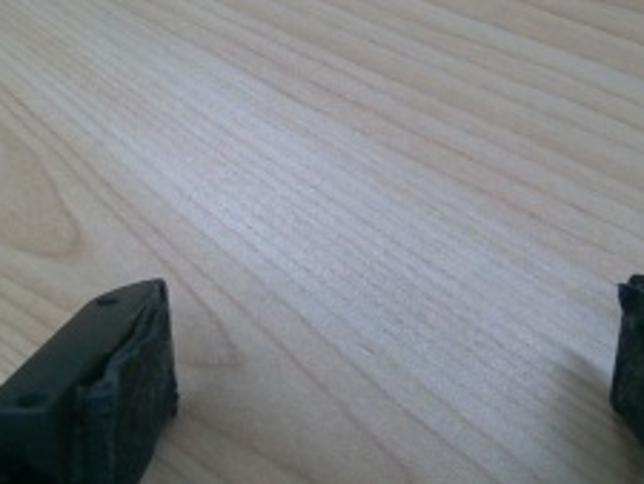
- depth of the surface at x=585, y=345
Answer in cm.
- Somewhere near 10.6 cm.
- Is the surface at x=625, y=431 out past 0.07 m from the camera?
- yes
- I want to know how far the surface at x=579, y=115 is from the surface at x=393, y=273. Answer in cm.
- Approximately 5.7 cm.
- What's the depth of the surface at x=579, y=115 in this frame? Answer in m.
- I'd say 0.134 m.
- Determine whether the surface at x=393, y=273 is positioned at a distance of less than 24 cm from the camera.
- yes
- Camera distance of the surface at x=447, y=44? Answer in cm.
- 14.7 cm from the camera.
